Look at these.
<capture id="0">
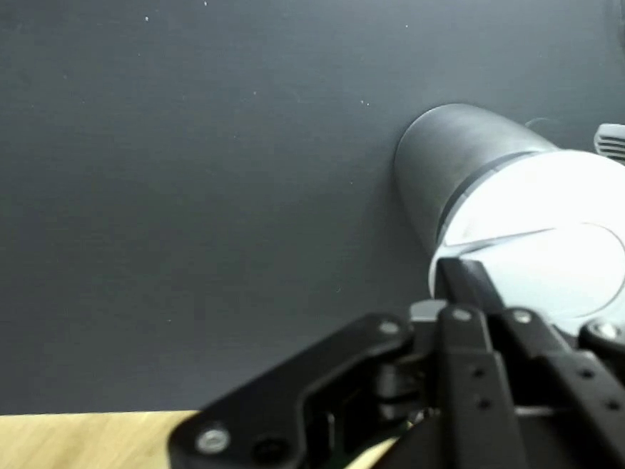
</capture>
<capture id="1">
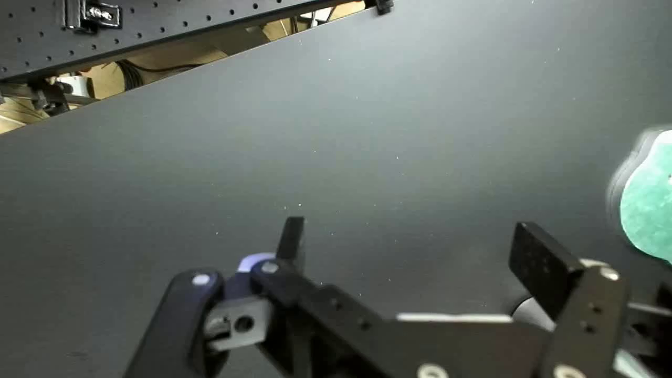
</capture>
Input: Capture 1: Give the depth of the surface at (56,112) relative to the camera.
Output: Roughly 57.5cm
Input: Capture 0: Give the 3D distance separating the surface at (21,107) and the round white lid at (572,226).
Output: Roughly 41.3cm
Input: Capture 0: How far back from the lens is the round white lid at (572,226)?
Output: Roughly 17.6cm
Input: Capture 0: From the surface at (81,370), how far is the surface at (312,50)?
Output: Roughly 34.6cm
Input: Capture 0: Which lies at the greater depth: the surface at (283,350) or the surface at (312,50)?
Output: The surface at (283,350)
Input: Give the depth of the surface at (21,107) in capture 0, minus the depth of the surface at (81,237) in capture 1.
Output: -11.0cm
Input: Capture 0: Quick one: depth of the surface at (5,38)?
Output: Roughly 41.5cm
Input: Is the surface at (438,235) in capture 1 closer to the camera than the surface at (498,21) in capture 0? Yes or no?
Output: No
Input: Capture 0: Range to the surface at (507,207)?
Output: Roughly 18.0cm
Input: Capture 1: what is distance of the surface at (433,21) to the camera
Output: Roughly 48.3cm
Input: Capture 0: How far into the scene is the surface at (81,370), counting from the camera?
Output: Roughly 49.4cm
